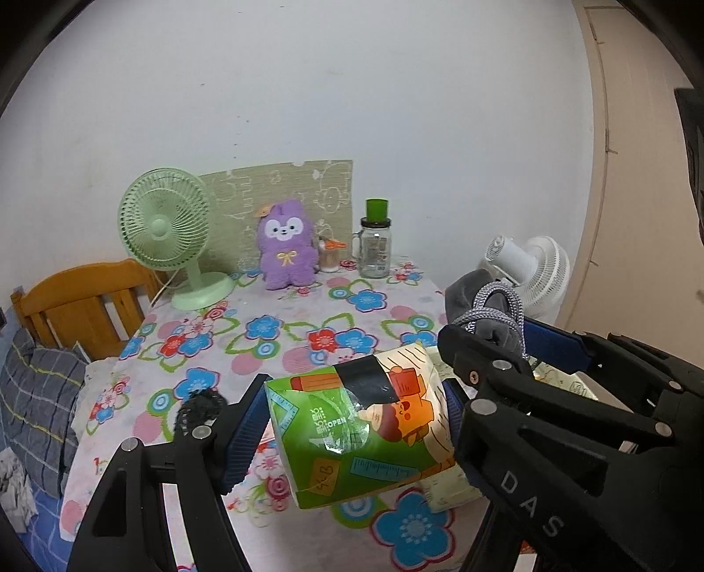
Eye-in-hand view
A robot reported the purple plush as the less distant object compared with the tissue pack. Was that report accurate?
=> no
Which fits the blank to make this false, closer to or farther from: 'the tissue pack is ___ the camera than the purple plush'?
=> farther from
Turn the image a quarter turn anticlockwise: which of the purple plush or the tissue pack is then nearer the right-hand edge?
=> the tissue pack
